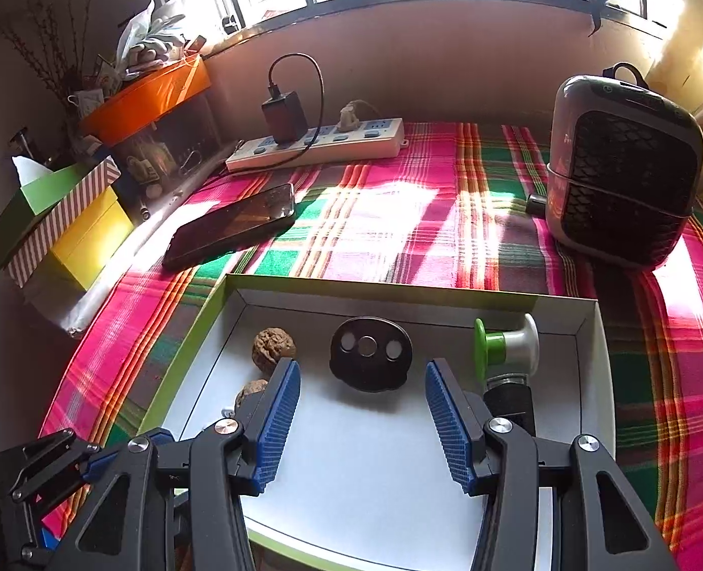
the depth at the white tray @ x=596, y=353? (Unit: m) Answer in JSON.

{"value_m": 0.120}

How far back from the lens is the power strip @ x=317, y=145? (Unit: m) Answer in JSON.

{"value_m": 0.360}

Estimate the extra distance from the camera to the phone @ x=233, y=223 compared with the black oval disc @ x=371, y=353. (Unit: m) Answer in JSON.

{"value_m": 0.142}

Depth estimate for the green-and-white plunger @ x=506, y=342, please. (Unit: m) Answer in JSON.

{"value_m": 0.139}

So how far away from us is the plaid-covered table @ x=413, y=231 in this picture? (Unit: m) Answer in JSON.

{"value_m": 0.246}

the depth at the spot at pixel x=184, y=101? (Unit: m) Answer in JSON.

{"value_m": 0.411}

